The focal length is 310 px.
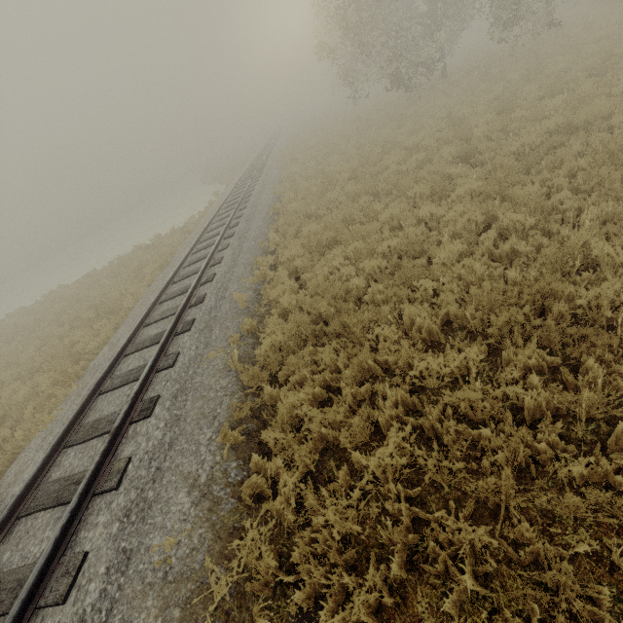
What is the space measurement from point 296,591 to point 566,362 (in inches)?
150

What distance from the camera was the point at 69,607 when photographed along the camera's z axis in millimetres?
3408

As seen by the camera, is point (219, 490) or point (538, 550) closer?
point (538, 550)

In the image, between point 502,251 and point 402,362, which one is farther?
point 502,251

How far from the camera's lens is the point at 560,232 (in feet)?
17.5

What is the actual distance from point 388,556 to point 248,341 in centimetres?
446

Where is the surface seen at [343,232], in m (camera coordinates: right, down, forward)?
(0.87, -2.18, 8.55)

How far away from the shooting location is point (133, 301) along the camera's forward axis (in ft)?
41.6

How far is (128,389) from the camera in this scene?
6.54 m

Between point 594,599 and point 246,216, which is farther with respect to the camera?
point 246,216

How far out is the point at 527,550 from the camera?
258cm

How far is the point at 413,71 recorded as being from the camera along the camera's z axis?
17.9m

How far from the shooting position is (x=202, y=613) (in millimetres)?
3111

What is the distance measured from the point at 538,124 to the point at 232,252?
10287 mm

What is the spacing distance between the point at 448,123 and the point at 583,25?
35.9 ft

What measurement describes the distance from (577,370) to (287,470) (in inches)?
153

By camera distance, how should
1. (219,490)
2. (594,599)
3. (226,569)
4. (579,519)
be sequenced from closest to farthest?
(594,599) → (579,519) → (226,569) → (219,490)

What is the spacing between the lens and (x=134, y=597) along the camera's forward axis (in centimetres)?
336

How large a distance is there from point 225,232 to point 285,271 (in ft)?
20.4

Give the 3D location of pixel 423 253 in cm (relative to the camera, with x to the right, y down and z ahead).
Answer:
(251, -129, 695)

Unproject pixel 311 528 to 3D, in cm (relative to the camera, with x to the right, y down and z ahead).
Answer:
(-1, 240, 345)

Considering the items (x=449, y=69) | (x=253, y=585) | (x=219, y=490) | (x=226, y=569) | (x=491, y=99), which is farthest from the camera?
(x=449, y=69)

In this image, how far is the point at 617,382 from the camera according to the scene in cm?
325
